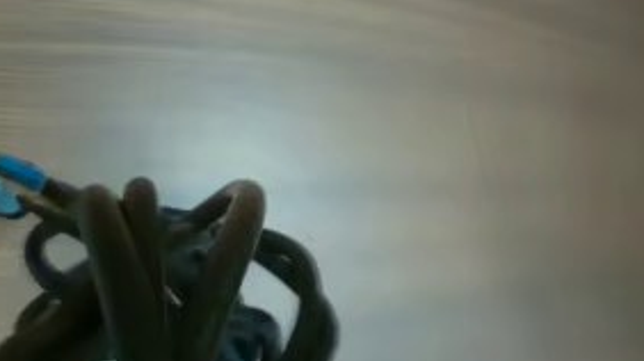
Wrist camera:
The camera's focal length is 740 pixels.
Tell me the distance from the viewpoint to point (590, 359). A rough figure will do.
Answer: ~57 centimeters
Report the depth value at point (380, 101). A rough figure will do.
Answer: ~37 centimeters
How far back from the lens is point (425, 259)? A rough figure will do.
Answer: ~41 centimeters
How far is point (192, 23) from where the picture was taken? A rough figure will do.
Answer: ~28 centimeters
